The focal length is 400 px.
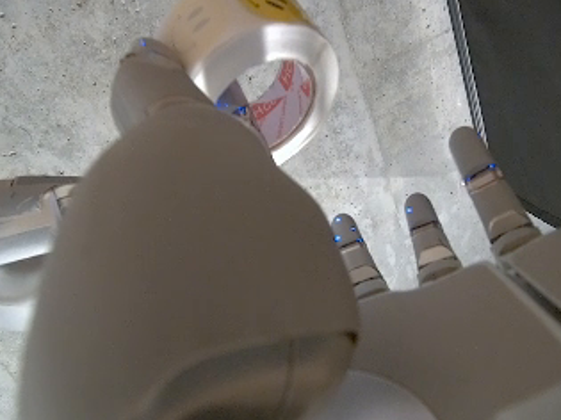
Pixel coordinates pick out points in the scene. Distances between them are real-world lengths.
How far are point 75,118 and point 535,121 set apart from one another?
85.6 cm

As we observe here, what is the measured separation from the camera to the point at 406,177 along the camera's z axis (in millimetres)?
999

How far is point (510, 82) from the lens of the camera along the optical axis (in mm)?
721

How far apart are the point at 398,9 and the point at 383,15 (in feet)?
0.114

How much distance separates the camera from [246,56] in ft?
0.411

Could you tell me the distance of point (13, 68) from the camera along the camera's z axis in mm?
708

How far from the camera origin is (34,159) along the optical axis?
770mm

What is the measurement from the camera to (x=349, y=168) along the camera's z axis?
0.942m

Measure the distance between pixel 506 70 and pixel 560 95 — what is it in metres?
0.124

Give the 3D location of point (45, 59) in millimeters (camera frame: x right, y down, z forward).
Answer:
(-393, -235, 712)

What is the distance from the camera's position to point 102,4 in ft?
2.290

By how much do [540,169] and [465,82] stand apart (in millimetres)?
238

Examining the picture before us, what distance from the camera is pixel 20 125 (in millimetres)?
744

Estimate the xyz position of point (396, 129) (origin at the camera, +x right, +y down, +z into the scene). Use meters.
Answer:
(0.284, -0.182, 0.936)

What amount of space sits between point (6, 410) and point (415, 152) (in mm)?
1084

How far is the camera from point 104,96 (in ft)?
2.472

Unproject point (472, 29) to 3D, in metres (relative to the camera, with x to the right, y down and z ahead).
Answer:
(0.389, -0.335, 0.756)
